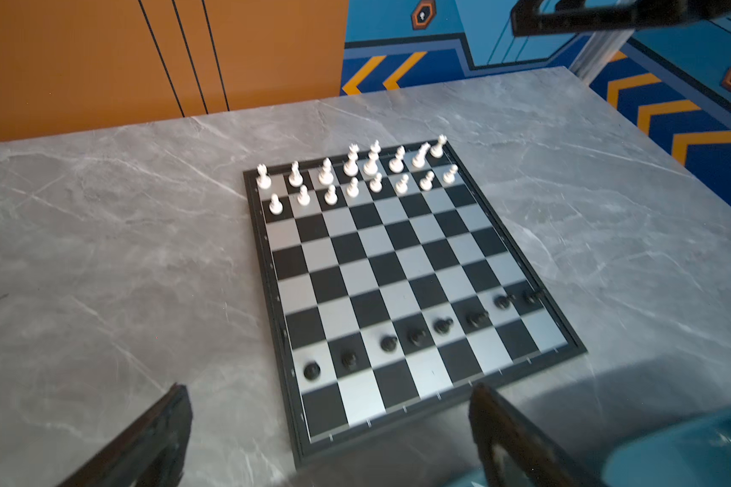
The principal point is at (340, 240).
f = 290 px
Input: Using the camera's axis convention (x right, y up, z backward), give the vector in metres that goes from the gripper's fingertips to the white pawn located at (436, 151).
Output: [0.158, 0.171, -0.334]
